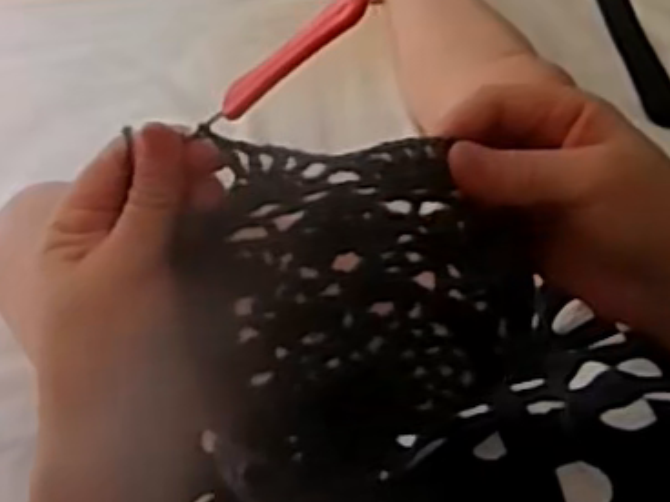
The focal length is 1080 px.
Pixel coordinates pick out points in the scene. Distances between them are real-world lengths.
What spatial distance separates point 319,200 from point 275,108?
58.1cm

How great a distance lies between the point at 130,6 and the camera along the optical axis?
3.847 feet

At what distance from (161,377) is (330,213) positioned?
3.10 inches

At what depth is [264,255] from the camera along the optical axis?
0.368 meters

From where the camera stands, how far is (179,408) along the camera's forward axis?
1.228 ft

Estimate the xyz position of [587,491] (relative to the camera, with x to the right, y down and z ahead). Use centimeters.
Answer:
(9.3, 8.8, 39.6)

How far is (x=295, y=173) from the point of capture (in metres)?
0.366

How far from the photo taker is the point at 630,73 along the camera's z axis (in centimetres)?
91.2

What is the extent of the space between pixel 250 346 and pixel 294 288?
31 millimetres

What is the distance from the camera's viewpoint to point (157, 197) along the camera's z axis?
366 millimetres

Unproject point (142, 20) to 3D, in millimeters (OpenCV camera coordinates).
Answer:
(-201, -245, 1149)

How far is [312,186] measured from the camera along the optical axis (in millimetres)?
366

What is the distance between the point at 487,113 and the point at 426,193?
3.6 centimetres

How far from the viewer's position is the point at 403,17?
3.248 ft

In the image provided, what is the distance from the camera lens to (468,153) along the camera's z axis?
14.15 inches

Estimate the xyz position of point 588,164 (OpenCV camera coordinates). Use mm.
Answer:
(86, -29, 357)
